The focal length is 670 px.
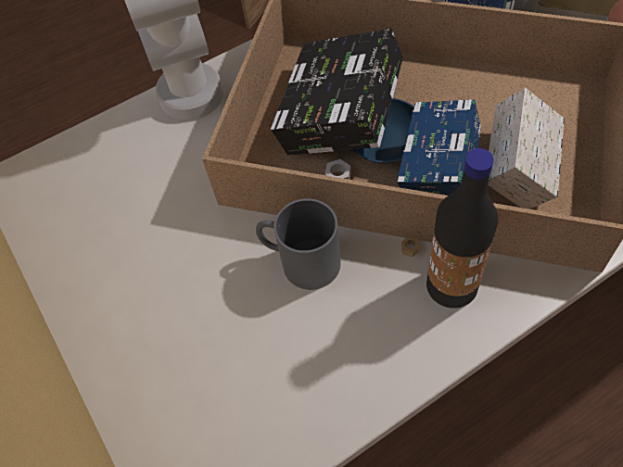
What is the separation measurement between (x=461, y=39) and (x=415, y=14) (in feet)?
0.307

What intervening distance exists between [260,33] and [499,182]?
0.465 metres

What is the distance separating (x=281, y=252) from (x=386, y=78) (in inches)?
13.66

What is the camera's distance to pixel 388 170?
3.593ft

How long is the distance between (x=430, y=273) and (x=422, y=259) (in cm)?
7.7

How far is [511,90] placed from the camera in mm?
1165

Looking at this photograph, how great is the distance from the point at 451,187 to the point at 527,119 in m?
0.179

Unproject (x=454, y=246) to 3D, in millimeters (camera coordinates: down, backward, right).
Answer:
(17, -820, 177)

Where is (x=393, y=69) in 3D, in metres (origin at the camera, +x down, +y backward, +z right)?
(-0.271, -1.104, 0.136)

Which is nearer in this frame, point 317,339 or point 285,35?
point 317,339

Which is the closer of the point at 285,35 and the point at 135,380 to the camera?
the point at 135,380

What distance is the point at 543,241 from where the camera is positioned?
3.091 ft

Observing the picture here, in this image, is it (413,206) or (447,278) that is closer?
(447,278)

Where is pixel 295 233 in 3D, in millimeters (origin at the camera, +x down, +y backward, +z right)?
(1, -1009, -24)

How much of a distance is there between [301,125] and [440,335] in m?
0.386

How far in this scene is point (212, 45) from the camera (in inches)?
98.71

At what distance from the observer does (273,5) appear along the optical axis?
1166 mm

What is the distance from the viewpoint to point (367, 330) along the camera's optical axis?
37.57 inches

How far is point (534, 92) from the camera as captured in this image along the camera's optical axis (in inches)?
45.62

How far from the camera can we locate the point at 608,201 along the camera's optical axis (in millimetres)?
982

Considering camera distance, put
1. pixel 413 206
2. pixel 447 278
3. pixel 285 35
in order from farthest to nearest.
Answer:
pixel 285 35, pixel 413 206, pixel 447 278

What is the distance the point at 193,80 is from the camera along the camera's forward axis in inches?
45.02

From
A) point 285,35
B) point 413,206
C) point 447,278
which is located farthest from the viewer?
point 285,35
